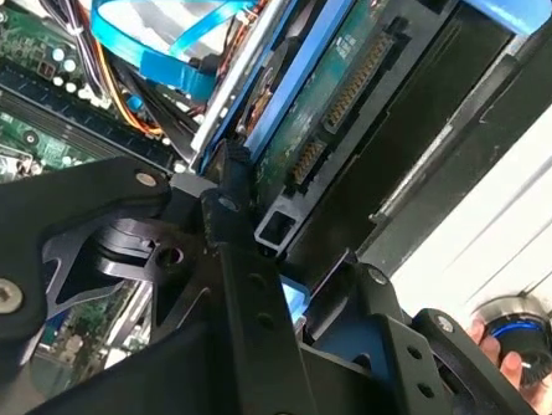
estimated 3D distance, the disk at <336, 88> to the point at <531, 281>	40.3 cm
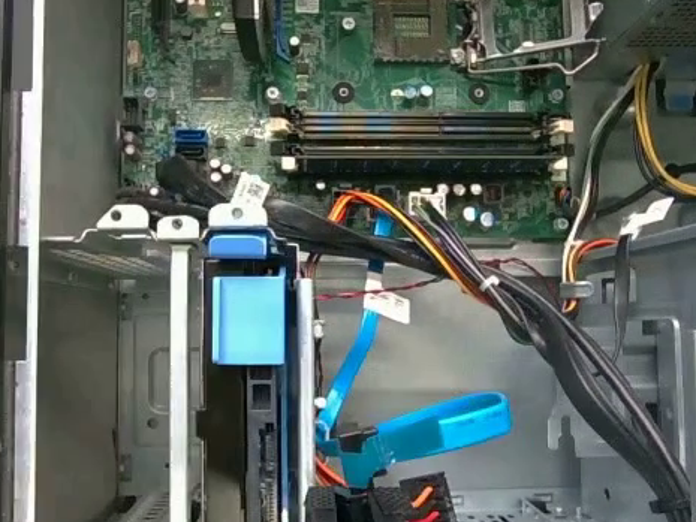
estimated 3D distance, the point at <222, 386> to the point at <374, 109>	20.2 cm
